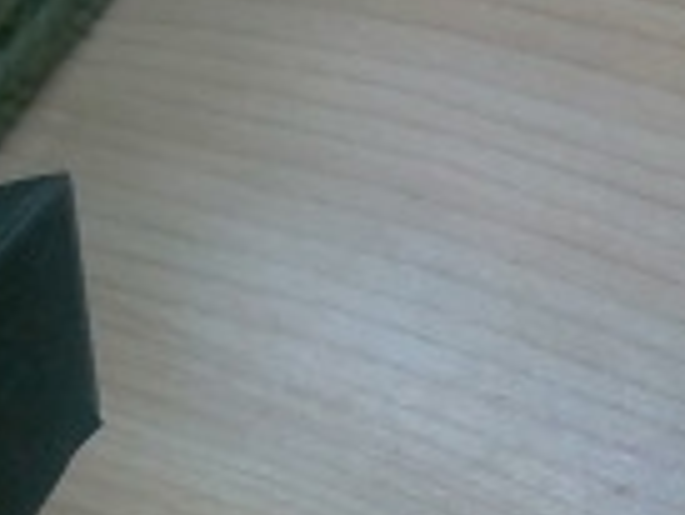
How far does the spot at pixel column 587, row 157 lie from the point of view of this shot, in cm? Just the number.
16.4

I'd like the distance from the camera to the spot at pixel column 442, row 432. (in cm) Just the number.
15.1

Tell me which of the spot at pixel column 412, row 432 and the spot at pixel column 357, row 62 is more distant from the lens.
spot at pixel column 357, row 62

